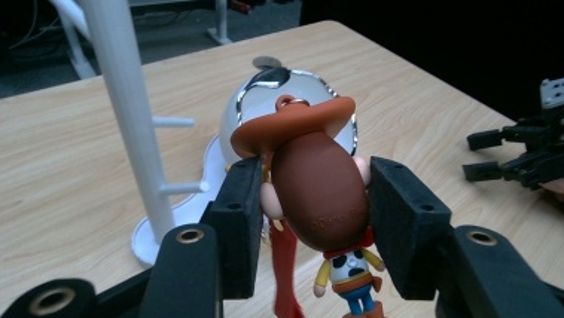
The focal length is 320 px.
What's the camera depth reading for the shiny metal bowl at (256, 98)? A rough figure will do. 29 cm
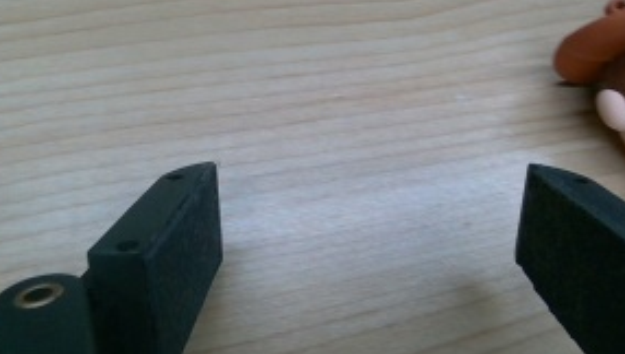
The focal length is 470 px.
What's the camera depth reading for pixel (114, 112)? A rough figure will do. 13 cm
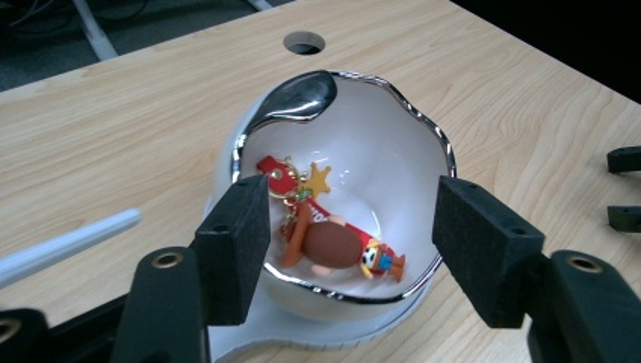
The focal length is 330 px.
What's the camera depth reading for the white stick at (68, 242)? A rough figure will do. 10 cm
